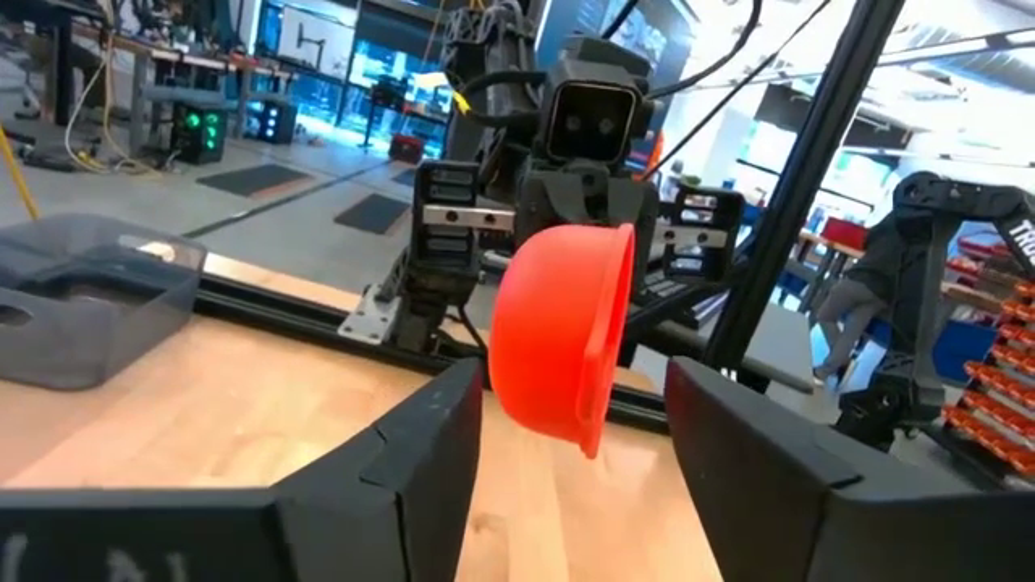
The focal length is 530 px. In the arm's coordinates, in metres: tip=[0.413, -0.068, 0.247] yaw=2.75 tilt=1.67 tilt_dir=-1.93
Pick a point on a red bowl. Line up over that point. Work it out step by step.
Red bowl: pixel (563, 330)
Going straight down, the gripper lands: below the picture
Error right in the picture ≈ -0.005 m
Error up in the picture ≈ 0.006 m
Picture right, in the arm's axes = (cos(yaw), sin(yaw)) = (cos(2.75), sin(2.75)) = (-0.924, 0.382)
Picture up, in the arm's axes = (-sin(yaw), cos(yaw)) = (-0.382, -0.924)
Move = error right · picture right + error up · picture up = -0.005 · (-0.924, 0.382) + 0.006 · (-0.382, -0.924) = (0.002, -0.007) m
Target = tip + move = (0.413, -0.068) + (0.002, -0.007) = (0.415, -0.075) m
Length of the move = √(0.002² + (-0.007)²) = 0.007 m
Lined up before the move (within 0.02 m)? 0.007 < 0.02, so yes
